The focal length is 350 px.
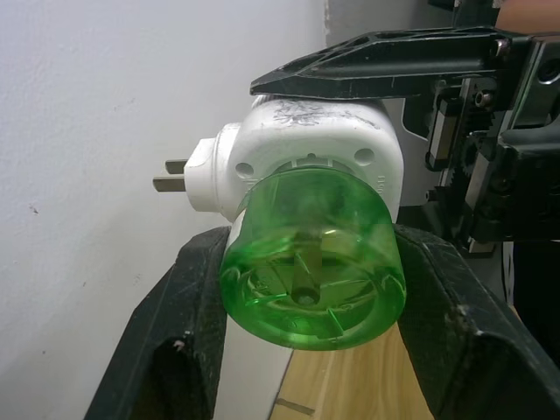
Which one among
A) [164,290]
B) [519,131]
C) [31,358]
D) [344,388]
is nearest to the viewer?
[164,290]

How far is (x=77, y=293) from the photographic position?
204 mm

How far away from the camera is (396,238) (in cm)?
8.3

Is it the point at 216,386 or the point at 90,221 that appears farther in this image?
the point at 90,221

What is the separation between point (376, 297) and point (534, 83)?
71 mm

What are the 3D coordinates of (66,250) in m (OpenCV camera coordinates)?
(-0.119, 0.026, 0.196)

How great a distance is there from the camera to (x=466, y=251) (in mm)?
116

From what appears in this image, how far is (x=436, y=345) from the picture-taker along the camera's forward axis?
0.216 feet

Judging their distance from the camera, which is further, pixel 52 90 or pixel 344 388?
pixel 344 388

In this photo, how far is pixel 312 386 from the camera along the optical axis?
42.5 centimetres

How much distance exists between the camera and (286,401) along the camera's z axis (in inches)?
16.31

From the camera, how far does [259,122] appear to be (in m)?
0.09

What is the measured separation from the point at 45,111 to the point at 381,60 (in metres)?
0.17

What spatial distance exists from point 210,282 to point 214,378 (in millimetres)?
19

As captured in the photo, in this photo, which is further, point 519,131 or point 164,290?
point 519,131

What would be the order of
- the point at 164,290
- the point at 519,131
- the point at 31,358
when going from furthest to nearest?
the point at 31,358, the point at 519,131, the point at 164,290

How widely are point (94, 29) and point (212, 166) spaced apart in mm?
162

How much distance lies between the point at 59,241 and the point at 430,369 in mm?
196

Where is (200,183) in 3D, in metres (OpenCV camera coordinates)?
(-0.022, -0.006, 0.104)

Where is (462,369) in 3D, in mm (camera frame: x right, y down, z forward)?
(33, 29, 60)

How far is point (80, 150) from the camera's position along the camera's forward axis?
8.02 inches

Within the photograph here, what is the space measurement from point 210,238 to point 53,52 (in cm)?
16.7

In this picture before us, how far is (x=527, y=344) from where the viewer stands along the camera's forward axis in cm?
5.7
